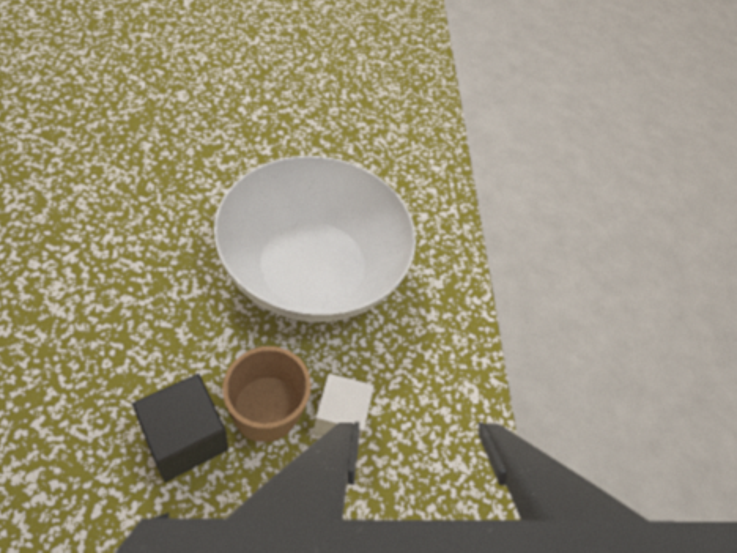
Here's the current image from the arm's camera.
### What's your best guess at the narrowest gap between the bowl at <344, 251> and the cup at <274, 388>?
about 2.4cm

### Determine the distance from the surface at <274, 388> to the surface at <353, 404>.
about 6.1cm

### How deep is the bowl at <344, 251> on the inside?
about 4.7cm

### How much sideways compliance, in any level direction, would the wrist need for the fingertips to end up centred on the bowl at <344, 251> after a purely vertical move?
about 21.3cm

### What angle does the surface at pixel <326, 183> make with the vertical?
about 31 degrees

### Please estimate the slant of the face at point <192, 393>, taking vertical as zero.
about 90 degrees

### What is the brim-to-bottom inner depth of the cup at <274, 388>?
about 3.6cm

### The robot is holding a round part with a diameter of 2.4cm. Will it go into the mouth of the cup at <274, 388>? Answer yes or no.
yes

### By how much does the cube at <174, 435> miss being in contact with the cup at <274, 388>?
about 0.6cm

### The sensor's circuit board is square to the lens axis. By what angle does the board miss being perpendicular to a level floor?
about 55 degrees

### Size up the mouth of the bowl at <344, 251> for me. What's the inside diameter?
about 14.7cm

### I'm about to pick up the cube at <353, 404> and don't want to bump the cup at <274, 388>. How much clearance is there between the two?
about 0.9cm

